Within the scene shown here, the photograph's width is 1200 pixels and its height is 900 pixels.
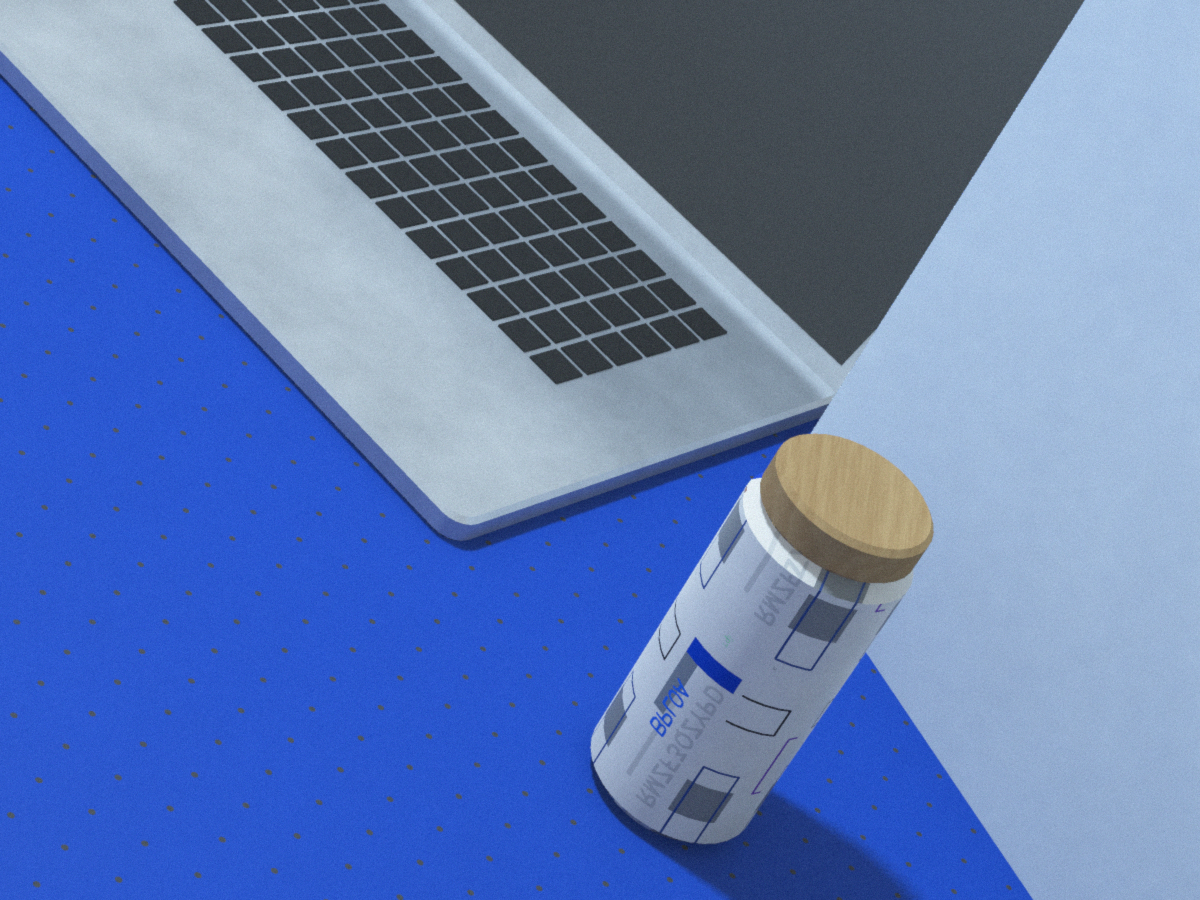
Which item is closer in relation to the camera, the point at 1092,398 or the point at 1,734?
the point at 1,734

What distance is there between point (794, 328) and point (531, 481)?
196mm

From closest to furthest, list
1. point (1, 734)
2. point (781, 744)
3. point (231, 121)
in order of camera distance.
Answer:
point (1, 734)
point (781, 744)
point (231, 121)

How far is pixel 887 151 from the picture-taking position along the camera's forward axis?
49.34 inches

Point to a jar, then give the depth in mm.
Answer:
(761,638), 944 mm

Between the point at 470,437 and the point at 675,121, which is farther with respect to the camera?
the point at 675,121

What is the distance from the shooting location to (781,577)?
3.057 ft

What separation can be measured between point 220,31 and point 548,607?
32.0cm

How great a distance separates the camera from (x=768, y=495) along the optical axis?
936 millimetres

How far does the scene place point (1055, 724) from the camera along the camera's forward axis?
1.054 metres

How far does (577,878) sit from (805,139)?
16.30 inches

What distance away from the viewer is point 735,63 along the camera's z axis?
1283 millimetres

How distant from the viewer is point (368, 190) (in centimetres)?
119.8

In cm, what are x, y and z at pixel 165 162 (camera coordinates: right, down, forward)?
(-16.7, -11.1, 115.1)

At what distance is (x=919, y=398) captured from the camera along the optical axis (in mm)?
1109

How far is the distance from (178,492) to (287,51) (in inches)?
11.44

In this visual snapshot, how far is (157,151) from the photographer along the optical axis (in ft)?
3.788

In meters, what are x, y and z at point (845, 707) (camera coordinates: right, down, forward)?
(0.090, 0.095, 1.100)
